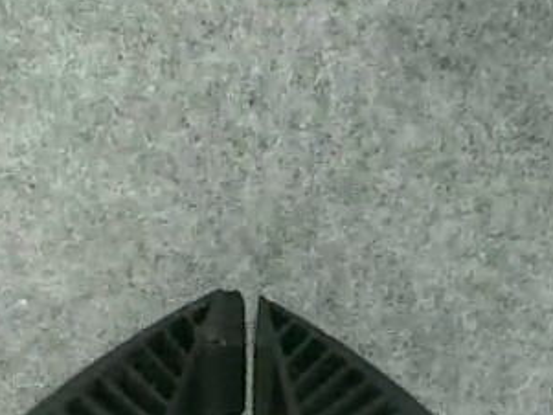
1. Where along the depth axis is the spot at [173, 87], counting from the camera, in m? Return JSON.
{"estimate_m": 0.234}
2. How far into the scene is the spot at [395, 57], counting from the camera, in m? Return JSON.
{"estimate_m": 0.236}
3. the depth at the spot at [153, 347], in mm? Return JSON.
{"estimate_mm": 122}
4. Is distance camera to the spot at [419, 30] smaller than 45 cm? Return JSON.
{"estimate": true}
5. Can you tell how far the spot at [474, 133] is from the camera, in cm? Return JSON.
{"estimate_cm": 24.3}
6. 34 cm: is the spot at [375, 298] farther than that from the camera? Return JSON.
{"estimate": false}
